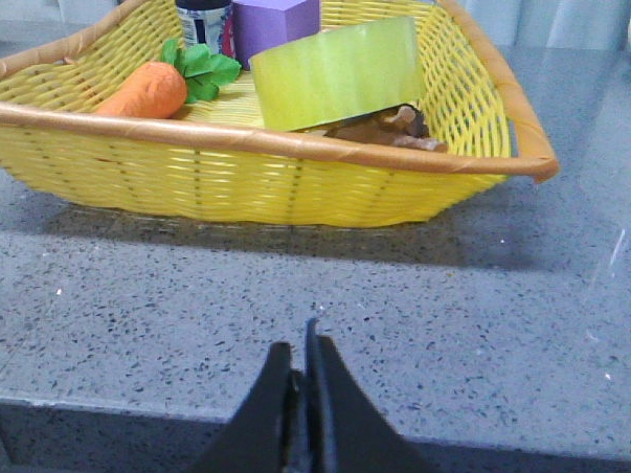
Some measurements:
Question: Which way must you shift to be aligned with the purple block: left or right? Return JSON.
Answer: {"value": "left"}

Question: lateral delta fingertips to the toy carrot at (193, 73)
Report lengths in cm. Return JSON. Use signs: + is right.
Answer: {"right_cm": -8.6}

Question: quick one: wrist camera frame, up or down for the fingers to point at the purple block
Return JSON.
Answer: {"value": "up"}

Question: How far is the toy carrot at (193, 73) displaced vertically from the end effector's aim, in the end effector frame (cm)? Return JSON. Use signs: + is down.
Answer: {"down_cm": -4.9}

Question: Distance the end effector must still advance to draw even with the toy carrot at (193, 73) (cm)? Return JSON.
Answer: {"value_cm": 34.0}

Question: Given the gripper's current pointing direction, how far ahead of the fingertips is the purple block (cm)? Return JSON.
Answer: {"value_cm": 39.3}

